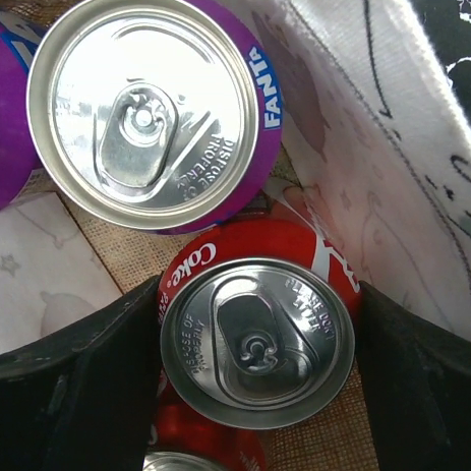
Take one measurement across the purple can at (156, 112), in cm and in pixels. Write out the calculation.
Real size: about 6.1 cm
Edges: (28, 112), (281, 112)
Size in pixels = 281 - 28 = 253 px
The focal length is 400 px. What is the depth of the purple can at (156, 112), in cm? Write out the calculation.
Depth = focal length * real size / size in pixels = 400 * 6.1 / 253 = 9.6 cm
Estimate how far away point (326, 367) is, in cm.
11.0
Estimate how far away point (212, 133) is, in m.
0.10
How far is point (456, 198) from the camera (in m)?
0.07
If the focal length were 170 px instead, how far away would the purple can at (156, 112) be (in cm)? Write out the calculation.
Depth = focal length * real size / size in pixels = 170 * 6.1 / 253 = 4.1 cm
